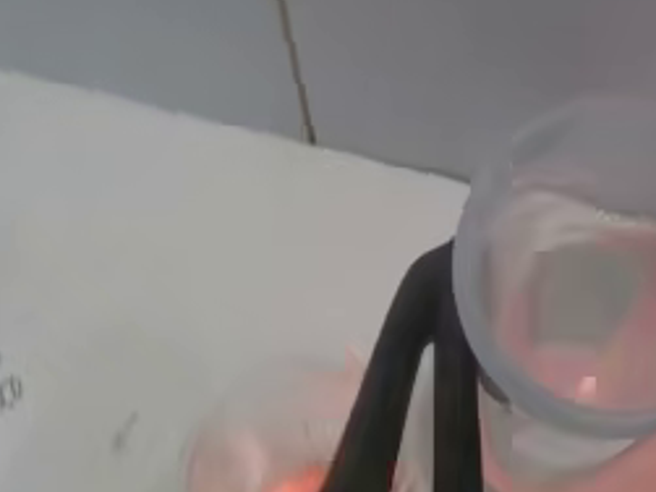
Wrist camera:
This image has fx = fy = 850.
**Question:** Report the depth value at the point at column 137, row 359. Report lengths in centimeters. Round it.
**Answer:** Roughly 45 cm.

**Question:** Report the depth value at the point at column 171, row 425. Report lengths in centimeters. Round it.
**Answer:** Roughly 42 cm.

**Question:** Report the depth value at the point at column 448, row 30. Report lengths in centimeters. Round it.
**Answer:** Roughly 40 cm.

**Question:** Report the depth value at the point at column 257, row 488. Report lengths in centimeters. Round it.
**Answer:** Roughly 40 cm.

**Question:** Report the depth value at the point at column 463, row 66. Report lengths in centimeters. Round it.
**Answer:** Roughly 41 cm.

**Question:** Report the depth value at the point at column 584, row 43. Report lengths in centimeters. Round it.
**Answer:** Roughly 37 cm.

